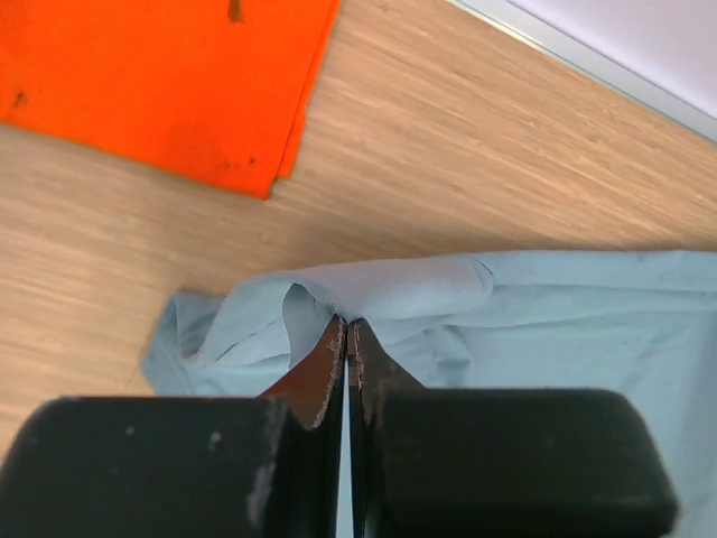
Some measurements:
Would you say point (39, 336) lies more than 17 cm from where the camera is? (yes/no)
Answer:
Yes.
